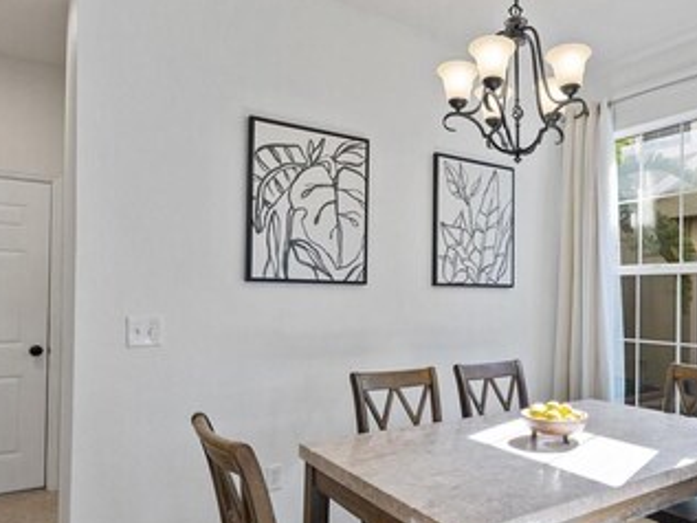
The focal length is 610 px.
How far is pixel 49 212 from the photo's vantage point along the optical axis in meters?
4.26

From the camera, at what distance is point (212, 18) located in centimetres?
283

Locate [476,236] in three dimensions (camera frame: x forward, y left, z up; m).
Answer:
(3.44, -0.75, 0.14)

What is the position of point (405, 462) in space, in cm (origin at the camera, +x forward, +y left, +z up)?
(180, -18, -60)

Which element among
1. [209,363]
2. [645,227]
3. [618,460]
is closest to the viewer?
[618,460]

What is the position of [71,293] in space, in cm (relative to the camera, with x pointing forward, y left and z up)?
(261, 103, -13)

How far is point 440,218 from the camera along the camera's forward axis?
130 inches

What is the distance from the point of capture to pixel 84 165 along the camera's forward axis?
8.41 feet

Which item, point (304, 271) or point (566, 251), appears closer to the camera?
point (304, 271)

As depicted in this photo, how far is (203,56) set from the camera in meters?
2.81

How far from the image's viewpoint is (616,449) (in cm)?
184

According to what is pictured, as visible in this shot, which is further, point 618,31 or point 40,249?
point 40,249

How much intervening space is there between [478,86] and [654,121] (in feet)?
5.37

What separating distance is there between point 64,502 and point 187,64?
5.99 ft

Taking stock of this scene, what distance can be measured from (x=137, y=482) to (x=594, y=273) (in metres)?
2.59

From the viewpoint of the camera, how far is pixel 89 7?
2.62 m

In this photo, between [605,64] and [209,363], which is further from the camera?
[605,64]

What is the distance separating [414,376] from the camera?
251 cm

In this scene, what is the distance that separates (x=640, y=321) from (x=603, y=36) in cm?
167

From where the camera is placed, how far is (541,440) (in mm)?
1969

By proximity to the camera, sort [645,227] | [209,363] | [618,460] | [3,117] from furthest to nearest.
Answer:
[3,117]
[645,227]
[209,363]
[618,460]

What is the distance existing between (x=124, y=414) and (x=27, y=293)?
195cm

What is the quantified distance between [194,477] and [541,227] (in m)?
2.42
